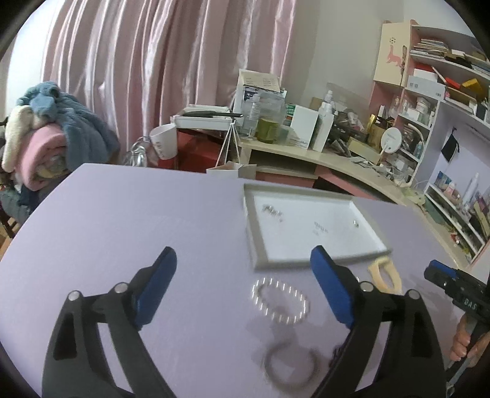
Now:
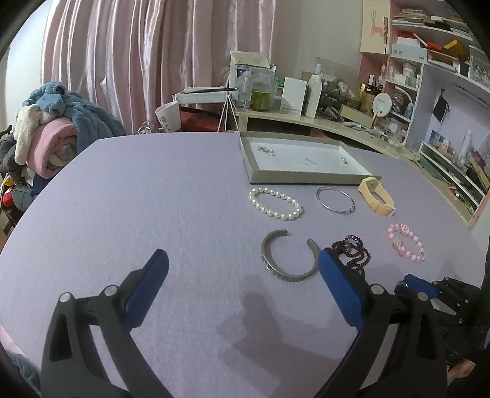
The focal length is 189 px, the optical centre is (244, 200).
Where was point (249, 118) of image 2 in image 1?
[252, 151]
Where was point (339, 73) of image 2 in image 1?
[349, 101]
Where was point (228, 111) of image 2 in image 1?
[231, 140]
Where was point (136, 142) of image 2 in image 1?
[124, 180]
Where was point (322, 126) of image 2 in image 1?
[329, 164]
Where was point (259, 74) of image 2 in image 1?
[268, 100]
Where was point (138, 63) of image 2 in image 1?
[140, 71]
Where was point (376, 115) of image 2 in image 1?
[384, 151]
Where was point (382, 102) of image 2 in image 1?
[391, 137]
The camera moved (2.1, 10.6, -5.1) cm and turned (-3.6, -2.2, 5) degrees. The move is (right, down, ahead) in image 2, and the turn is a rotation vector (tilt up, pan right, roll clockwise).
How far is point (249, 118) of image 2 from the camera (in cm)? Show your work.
Same point in image 1: (252, 151)
Lens distortion: too large to triangulate
Depth ≈ 80.4 cm
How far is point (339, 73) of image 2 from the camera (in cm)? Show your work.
Same point in image 1: (349, 101)
Lens distortion: too large to triangulate
Depth ≈ 94.3 cm
